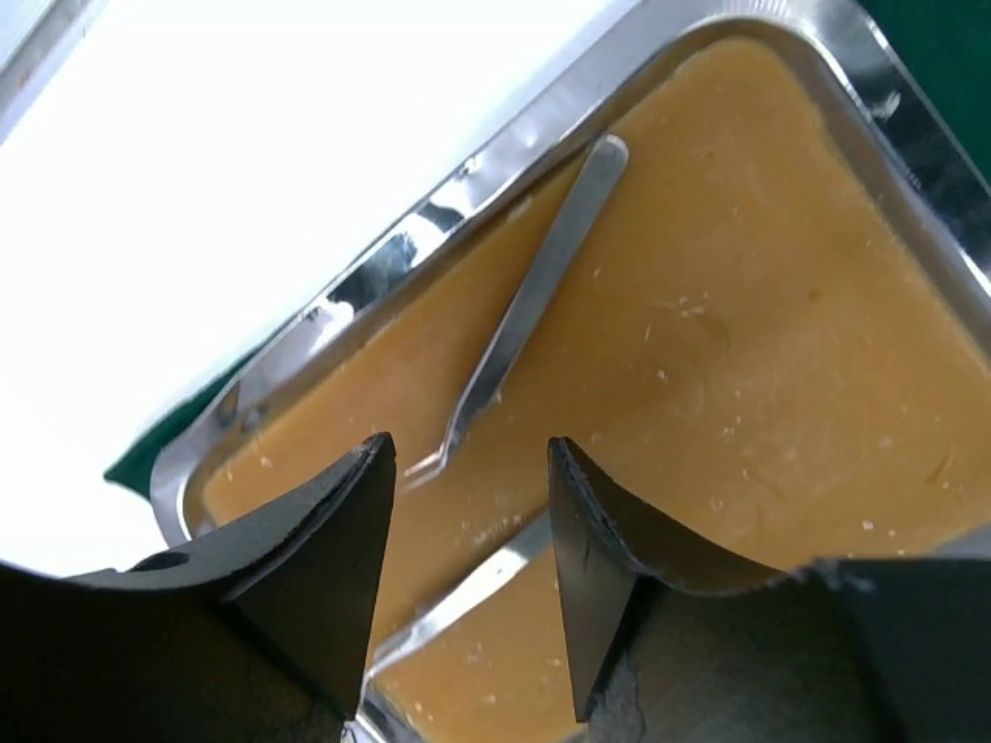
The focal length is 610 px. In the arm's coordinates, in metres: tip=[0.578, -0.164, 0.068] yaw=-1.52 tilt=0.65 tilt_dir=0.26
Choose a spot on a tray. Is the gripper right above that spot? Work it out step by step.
Tray: at (931, 194)
Going straight down, the gripper lands at: (498, 402)
Offset right in the picture: about 0.107 m
Offset up in the picture: about 0.061 m
Picture right, in the arm's axes = (cos(yaw), sin(yaw)) = (cos(-1.52), sin(-1.52)) = (0.051, -0.999)
Picture up, in the arm's axes = (-sin(yaw), cos(yaw)) = (0.999, 0.051)
Move = offset right * picture right + offset up * picture up = 0.107 * (0.051, -0.999) + 0.061 * (0.999, 0.051) = (0.066, -0.104) m
Goal = tip + move = (0.578, -0.164) + (0.066, -0.104) = (0.644, -0.268) m
Distance to move = sqrt(0.066^2 + (-0.104)^2) = 0.123 m
Lined up (within 0.02 m)? 0.123 >= 0.02, so no
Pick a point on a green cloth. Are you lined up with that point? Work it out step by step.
Green cloth: at (940, 39)
Going straight down, the gripper lands at: (498, 402)
Offset right in the picture: about 0.107 m
Offset up in the picture: about 0.097 m
Picture right, in the arm's axes = (cos(yaw), sin(yaw)) = (cos(-1.52), sin(-1.52)) = (0.051, -0.999)
Picture up, in the arm's axes = (-sin(yaw), cos(yaw)) = (0.999, 0.051)
Move = offset right * picture right + offset up * picture up = 0.107 * (0.051, -0.999) + 0.097 * (0.999, 0.051) = (0.102, -0.102) m
Goal = tip + move = (0.578, -0.164) + (0.102, -0.102) = (0.680, -0.266) m
Distance to move = sqrt(0.102^2 + (-0.102)^2) = 0.144 m
Lined up (within 0.02 m)? 0.144 >= 0.02, so no
